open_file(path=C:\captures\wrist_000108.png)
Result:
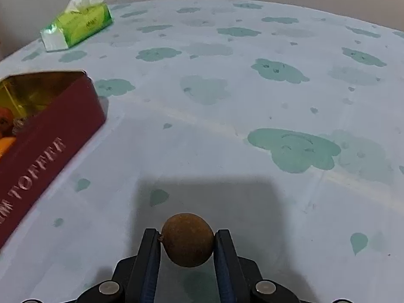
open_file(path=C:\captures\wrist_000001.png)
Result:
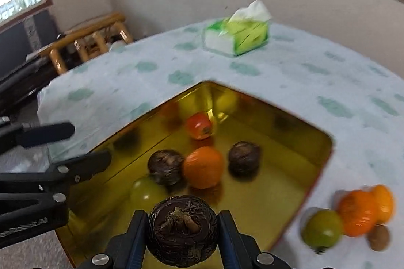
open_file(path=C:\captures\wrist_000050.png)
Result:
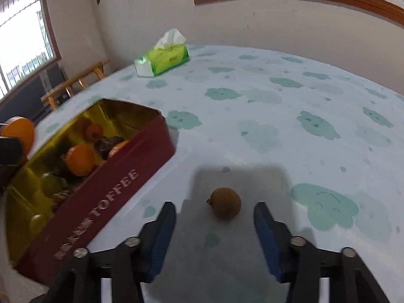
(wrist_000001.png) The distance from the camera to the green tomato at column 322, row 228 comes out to 145 millimeters.
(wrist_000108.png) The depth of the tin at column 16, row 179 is 159 millimeters.
